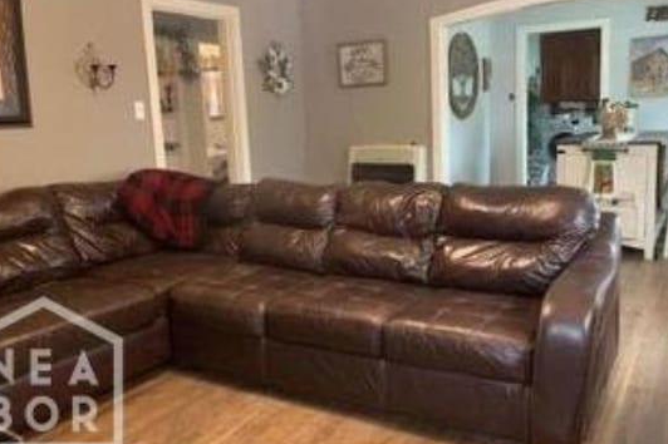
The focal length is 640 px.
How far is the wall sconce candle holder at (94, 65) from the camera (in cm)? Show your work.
Edges: (78, 56), (112, 85)
Actual size ~ 29.3 cm
Size in the image = sqrt((112 - 78)**2 + (85 - 56)**2) = 45 px
Distance from the camera = focal length * actual size / size in the image = 640 * 29.3 / 45 = 416.7 cm
